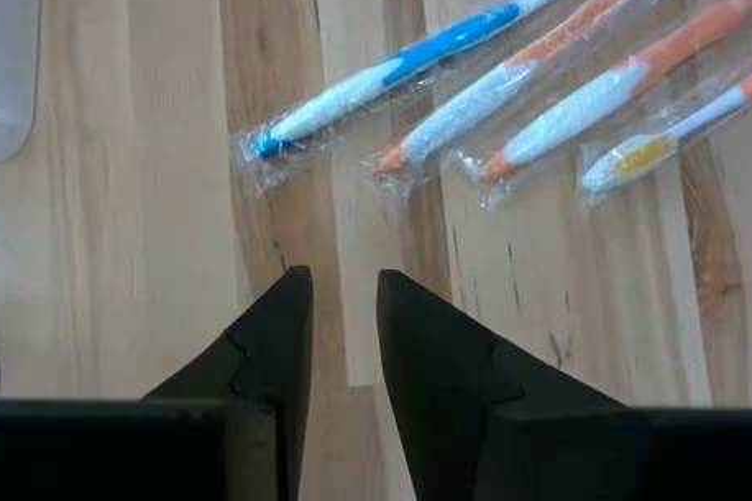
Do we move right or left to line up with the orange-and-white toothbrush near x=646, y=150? Right.
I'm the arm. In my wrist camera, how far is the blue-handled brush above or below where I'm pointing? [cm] 2.3 cm up.
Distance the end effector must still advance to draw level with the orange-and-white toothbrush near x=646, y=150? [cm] 9.8 cm.
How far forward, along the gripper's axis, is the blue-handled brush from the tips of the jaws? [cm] 12.5 cm.
